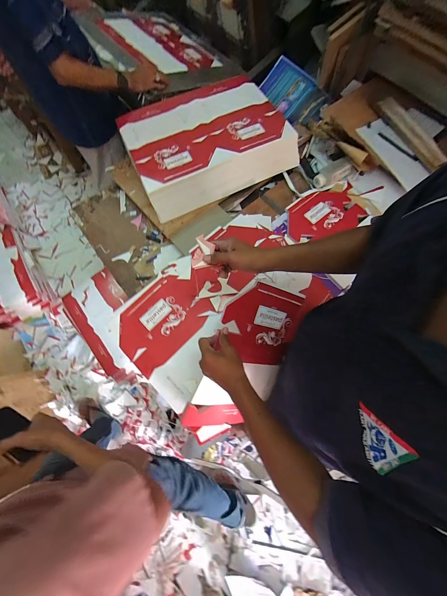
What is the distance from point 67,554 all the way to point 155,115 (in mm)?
1153

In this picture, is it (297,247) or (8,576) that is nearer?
(8,576)

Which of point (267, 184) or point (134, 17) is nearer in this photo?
point (267, 184)

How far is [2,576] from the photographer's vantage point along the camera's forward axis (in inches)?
8.42

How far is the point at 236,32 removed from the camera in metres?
1.206

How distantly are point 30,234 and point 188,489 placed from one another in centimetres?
190.3

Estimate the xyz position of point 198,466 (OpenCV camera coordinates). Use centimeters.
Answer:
(-12.5, 83.7, 123.1)

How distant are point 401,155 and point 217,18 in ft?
3.965

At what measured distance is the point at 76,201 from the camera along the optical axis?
1.889 metres

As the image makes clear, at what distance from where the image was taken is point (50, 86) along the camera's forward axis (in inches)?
34.40

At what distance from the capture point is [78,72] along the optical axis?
84.3 cm

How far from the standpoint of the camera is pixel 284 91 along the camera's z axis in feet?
3.218

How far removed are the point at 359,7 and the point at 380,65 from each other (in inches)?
7.69

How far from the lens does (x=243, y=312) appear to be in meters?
0.578

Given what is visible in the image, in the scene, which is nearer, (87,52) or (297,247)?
(297,247)

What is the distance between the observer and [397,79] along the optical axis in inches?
38.06

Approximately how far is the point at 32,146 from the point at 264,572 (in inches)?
129.23

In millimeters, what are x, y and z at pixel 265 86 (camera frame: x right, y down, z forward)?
(161, -822, 974)

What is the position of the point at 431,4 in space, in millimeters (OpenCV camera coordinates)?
(552, -782, 672)

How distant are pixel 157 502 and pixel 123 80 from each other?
1.282 metres

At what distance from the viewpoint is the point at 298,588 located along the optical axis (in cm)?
109.0

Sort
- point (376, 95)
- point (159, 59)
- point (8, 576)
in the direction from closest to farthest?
point (8, 576), point (376, 95), point (159, 59)

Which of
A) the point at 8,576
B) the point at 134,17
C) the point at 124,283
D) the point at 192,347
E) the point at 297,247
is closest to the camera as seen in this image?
the point at 8,576
